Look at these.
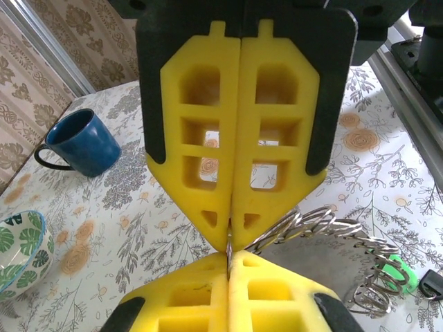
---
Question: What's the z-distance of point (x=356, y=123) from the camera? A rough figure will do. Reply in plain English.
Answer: Point (x=356, y=123) is at a depth of 35cm.

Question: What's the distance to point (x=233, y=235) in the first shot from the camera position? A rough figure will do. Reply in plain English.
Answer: The camera sees point (x=233, y=235) in the first shot at a depth of 8cm.

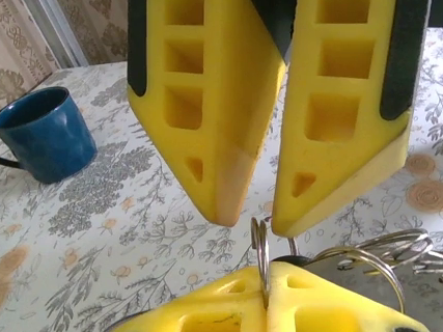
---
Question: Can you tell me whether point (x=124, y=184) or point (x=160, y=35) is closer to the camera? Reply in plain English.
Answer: Depth-wise, of point (x=124, y=184) and point (x=160, y=35), the nearer is point (x=160, y=35).

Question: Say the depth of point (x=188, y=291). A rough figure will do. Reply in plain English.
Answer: From where the picture was taken, point (x=188, y=291) is about 33cm away.

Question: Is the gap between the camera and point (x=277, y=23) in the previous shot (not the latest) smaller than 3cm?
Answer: no

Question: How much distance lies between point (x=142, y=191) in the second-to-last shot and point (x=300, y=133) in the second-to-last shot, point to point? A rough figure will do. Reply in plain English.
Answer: Measured in 3D, the distance from point (x=142, y=191) in the second-to-last shot to point (x=300, y=133) in the second-to-last shot is 36cm.

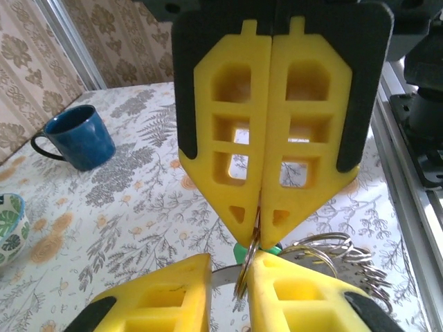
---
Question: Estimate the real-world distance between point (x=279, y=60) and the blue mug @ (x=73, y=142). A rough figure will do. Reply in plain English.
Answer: The distance from point (x=279, y=60) to the blue mug @ (x=73, y=142) is 44cm.

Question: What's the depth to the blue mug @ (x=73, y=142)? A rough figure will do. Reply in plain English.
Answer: The blue mug @ (x=73, y=142) sits 43cm from the camera.

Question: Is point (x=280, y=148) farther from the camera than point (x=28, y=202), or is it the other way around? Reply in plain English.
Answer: Depth comparison of point (x=280, y=148) and point (x=28, y=202): the farther is point (x=28, y=202).

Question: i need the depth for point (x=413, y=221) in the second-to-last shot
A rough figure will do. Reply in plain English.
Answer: Seen from the camera, point (x=413, y=221) in the second-to-last shot lies at a depth of 31cm.

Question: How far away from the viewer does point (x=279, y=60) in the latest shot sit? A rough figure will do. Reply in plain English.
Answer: The depth at point (x=279, y=60) in the latest shot is 7cm.

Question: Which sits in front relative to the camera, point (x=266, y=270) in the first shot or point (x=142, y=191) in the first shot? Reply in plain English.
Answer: Of the two, point (x=266, y=270) in the first shot and point (x=142, y=191) in the first shot, the one nearest the camera is point (x=266, y=270) in the first shot.

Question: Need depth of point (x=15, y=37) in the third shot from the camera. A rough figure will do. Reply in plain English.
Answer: The picture puts point (x=15, y=37) in the third shot at a depth of 60cm.

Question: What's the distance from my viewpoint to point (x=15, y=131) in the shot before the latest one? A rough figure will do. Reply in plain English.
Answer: Along the camera's viewing axis, point (x=15, y=131) in the shot before the latest one is 45cm out.

